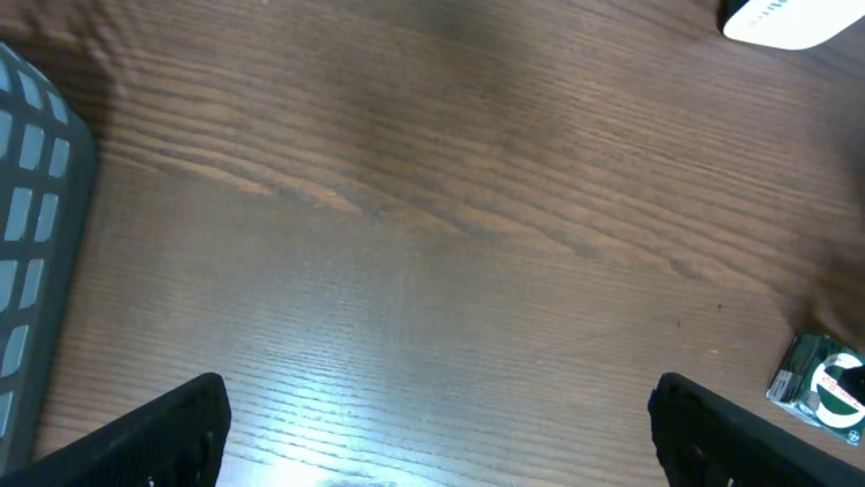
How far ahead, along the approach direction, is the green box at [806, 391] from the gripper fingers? 178 millimeters
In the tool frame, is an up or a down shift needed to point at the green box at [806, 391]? down
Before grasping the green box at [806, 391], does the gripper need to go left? no
